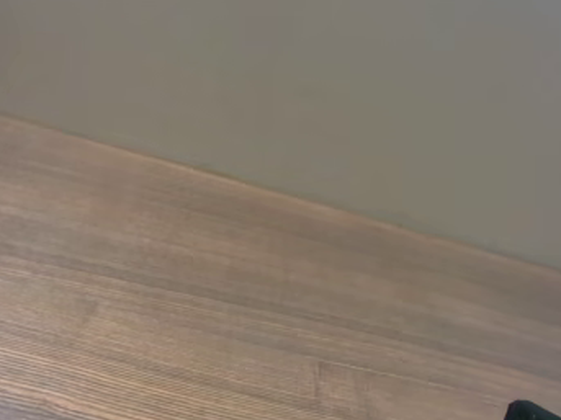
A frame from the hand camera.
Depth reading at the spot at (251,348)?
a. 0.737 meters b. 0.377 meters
b
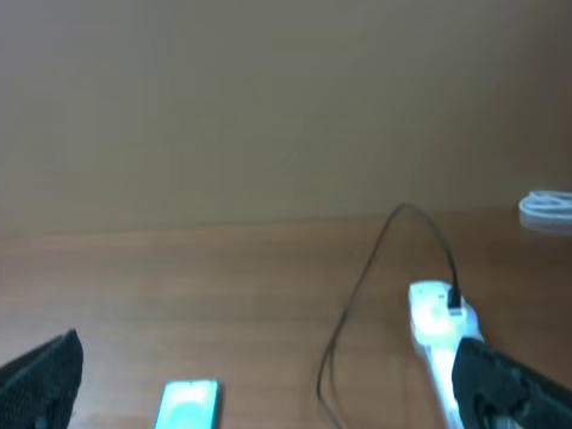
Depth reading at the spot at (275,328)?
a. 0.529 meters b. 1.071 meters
a
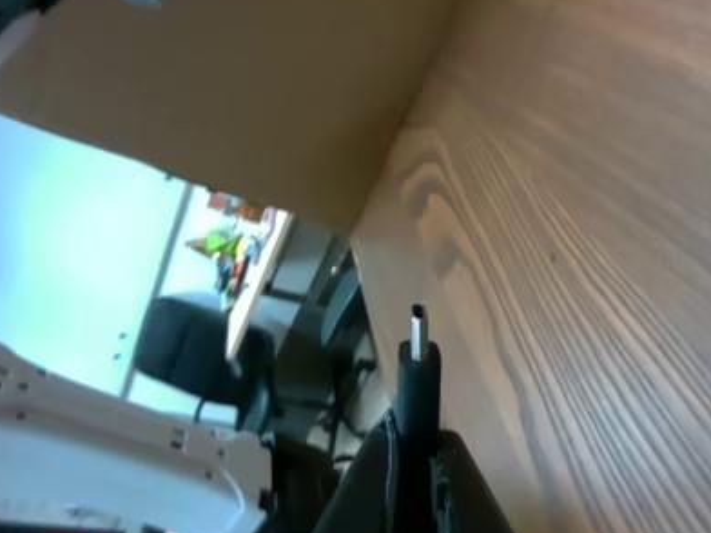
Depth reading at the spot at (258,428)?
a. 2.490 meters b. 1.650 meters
a
